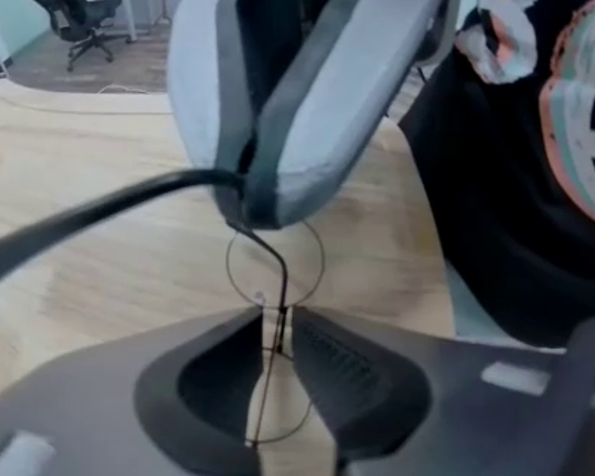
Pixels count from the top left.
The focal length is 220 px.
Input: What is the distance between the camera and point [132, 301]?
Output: I'd say 114 millimeters.
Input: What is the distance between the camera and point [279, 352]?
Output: I'd say 127 millimeters.
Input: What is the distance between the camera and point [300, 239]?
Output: I'd say 156 millimeters.
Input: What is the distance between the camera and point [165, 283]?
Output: I'd say 123 millimeters.
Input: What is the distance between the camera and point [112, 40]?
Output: I'd say 1270 millimeters.
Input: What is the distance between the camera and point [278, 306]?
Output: I'd say 136 millimeters.
